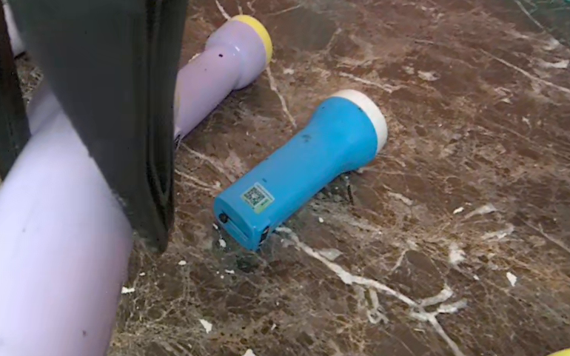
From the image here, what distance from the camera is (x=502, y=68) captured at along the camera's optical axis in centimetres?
47.9

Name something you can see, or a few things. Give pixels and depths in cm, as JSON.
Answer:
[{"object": "blue flashlight", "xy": [303, 166], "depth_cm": 32.2}]

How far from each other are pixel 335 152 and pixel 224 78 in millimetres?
97

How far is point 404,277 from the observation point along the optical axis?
1.068 feet

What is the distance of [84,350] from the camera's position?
0.088 meters

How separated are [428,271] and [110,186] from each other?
0.263m

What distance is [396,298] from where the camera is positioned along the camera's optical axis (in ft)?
1.034

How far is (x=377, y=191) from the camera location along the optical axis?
0.367 m

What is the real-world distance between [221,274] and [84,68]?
23.1 centimetres

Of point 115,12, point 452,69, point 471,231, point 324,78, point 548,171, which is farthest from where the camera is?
point 452,69

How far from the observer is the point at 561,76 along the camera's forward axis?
0.484m

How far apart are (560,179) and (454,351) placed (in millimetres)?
161

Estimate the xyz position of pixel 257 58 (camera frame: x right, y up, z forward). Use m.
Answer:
(-0.025, 0.082, 0.390)

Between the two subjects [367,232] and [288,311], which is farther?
[367,232]

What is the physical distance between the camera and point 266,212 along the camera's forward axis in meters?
0.299

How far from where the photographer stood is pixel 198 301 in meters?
0.284

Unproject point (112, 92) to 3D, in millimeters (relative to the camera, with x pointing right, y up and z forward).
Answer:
(-30, 14, 84)

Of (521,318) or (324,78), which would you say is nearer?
(521,318)
